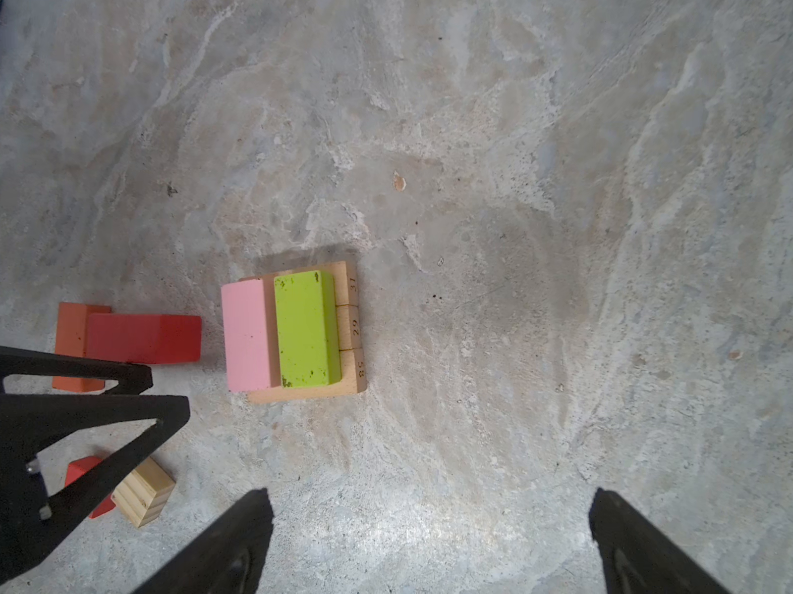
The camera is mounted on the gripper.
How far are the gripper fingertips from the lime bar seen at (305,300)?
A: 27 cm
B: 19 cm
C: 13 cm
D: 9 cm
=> C
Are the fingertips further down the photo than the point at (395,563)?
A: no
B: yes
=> A
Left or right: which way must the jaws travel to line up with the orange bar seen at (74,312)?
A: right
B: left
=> B
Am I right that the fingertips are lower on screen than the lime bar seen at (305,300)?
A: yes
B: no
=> A
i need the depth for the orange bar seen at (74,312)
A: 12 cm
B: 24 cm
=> B
